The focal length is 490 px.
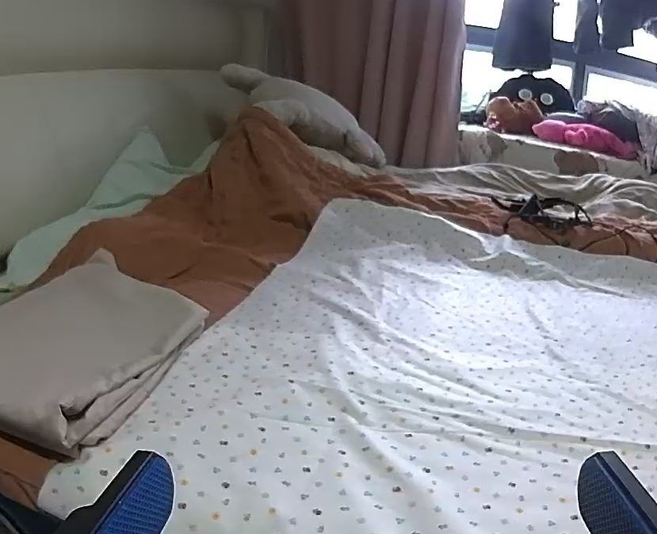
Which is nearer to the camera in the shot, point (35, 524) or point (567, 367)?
point (35, 524)

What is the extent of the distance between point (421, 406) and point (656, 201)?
129.2cm

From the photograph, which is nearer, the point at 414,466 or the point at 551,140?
the point at 414,466

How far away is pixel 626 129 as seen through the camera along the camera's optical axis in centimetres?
177.7

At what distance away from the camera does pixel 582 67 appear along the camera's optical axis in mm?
2387

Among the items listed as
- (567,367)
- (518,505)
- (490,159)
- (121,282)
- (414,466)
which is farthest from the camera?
(490,159)

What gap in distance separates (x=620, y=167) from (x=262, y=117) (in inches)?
56.82

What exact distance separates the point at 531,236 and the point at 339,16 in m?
1.241

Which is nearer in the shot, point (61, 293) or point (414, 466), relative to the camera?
point (414, 466)

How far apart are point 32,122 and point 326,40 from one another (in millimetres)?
1288

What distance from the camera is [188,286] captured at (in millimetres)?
817

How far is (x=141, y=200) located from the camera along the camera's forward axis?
111.9cm

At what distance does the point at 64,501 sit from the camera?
0.349 m

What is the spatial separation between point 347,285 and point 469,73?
7.175ft

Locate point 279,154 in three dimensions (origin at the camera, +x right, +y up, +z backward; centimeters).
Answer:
(-12.0, 27.2, -115.6)

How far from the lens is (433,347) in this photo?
0.651m

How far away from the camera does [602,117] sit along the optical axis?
1841mm

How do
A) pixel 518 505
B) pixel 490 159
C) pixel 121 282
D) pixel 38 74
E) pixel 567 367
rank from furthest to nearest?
1. pixel 490 159
2. pixel 38 74
3. pixel 121 282
4. pixel 567 367
5. pixel 518 505

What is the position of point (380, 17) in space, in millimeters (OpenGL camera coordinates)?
(182, 965, -1703)

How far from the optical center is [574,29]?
7.182 feet

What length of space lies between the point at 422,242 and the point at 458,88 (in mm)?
1012

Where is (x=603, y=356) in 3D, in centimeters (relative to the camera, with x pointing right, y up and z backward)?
(41.1, -12.9, -64.0)

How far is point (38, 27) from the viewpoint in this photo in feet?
2.857
